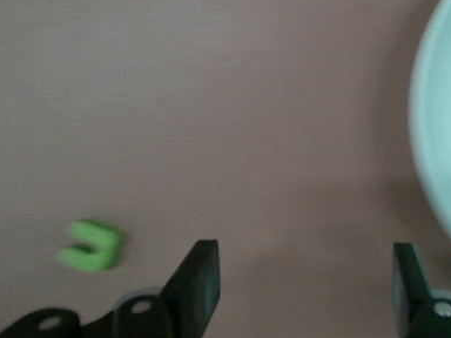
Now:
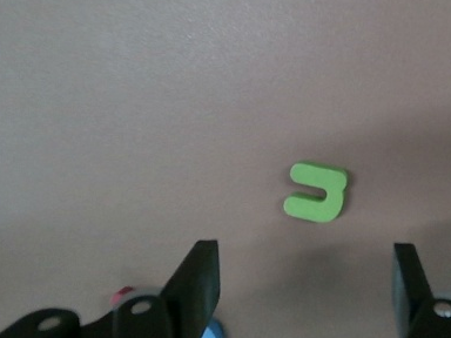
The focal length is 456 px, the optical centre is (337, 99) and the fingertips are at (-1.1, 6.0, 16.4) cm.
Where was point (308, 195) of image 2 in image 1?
[83, 248]
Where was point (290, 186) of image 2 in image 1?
[68, 239]
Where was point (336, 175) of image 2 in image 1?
[108, 234]
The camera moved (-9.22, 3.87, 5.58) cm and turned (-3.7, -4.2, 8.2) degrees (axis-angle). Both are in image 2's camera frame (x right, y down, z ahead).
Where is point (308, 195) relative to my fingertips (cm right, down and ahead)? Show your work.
Same point in image 1: (83, 248)
Lens distortion: small
Corrected for the turn = (83, 248) rotated by (3.7, 4.2, -8.2) degrees = (150, 242)
Disparity in x = 150 - 308 = -158 px
Pixels from centre = 150 - 337 = -187 px
Depth = (focal length * move right - pixels from centre * move ahead) / disparity = (456 * (-9.22) - (-187) * 5.58) / (-158) = (-4204.32 - (-1043.46)) / (-158) = -3160.86 / (-158) = 20.0 cm
Right of the camera = (x - centre x) * depth / focal length = (308 - 337) * 20.0 / 456 = -1.3 cm
Down from the camera = (y - centre y) * depth / focal length = (195 - 99) * 20.0 / 456 = 4.2 cm
From the fingertips = (right, down, depth) - fingertips = (-1.3, 4.2, 20.0) - (-1.1, 6.0, 16.4) = (-0.2, -1.8, 3.6) cm
Between the fingers? no
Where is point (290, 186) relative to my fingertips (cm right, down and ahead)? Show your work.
Same point in image 1: (68, 239)
Lens distortion: small
Corrected for the turn = (68, 239) rotated by (3.7, 4.2, -8.2) degrees = (135, 235)
Disparity in x = 135 - 290 = -155 px
Pixels from centre = 135 - 337 = -202 px
Depth = (focal length * move right - pixels from centre * move ahead) / disparity = (456 * (-9.22) - (-202) * 5.58) / (-155) = (-4204.32 - (-1127.16)) / (-155) = -3077.16 / (-155) = 19.9 cm
Right of the camera = (x - centre x) * depth / focal length = (290 - 337) * 19.9 / 456 = -2.1 cm
Down from the camera = (y - centre y) * depth / focal length = (186 - 99) * 19.9 / 456 = 3.8 cm
From the fingertips = (right, down, depth) - fingertips = (-2.1, 3.8, 19.9) - (-1.1, 6.0, 16.4) = (-1.0, -2.2, 3.5) cm
Between the fingers? no
